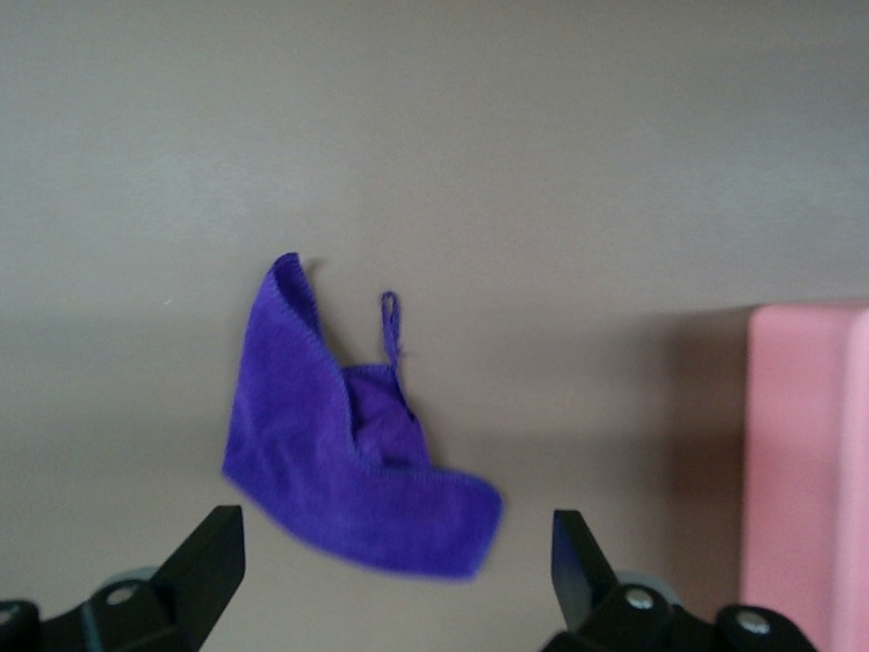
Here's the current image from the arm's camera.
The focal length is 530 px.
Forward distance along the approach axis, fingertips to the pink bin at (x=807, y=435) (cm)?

10.4

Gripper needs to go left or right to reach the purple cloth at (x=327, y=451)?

left

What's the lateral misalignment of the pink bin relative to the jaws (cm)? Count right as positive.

20.3

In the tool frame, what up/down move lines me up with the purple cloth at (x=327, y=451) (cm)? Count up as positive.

-3.5

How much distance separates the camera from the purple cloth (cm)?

32.3

